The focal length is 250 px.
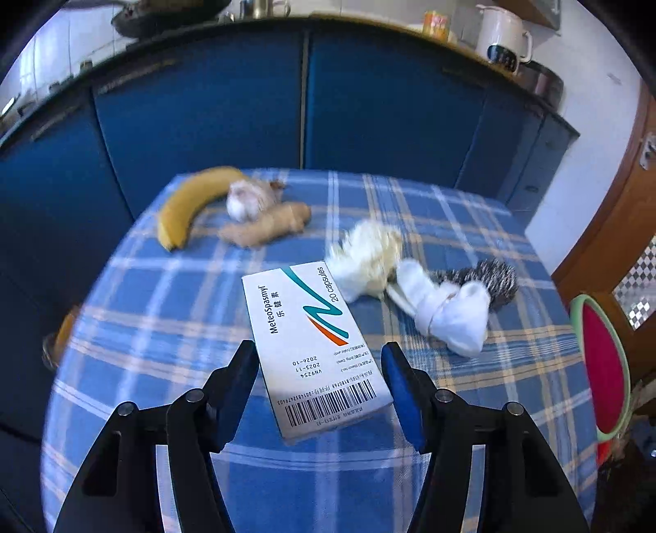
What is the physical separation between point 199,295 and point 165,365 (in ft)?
0.220

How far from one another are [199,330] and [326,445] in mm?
125

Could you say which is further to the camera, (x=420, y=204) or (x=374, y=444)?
(x=420, y=204)

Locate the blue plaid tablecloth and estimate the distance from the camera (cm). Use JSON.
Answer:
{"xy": [164, 311], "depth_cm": 18.4}

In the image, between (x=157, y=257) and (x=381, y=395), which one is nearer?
(x=381, y=395)

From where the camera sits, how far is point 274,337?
4.46 inches

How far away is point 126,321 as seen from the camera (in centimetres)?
17.3

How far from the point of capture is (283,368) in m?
0.102

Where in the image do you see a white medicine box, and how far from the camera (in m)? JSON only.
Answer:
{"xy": [313, 344], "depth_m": 0.111}

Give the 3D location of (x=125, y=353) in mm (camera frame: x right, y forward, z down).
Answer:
(-161, 155, 60)

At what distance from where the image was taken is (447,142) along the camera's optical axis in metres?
0.518

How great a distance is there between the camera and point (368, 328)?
18.8 centimetres

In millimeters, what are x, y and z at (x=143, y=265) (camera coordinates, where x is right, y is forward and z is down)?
(-185, 214, -15)

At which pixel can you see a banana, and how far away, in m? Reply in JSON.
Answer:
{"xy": [192, 201], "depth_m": 0.250}

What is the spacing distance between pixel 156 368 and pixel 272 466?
0.110 m

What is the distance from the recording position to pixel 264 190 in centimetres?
24.6

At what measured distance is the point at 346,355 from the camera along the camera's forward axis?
0.354 feet

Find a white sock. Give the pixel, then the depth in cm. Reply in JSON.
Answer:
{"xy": [447, 311], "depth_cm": 15.1}

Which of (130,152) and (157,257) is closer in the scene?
(157,257)

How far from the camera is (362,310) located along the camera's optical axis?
198 mm

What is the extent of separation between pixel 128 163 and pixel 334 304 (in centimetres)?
47.6

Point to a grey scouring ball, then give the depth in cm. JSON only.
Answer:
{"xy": [493, 281], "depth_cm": 18.2}
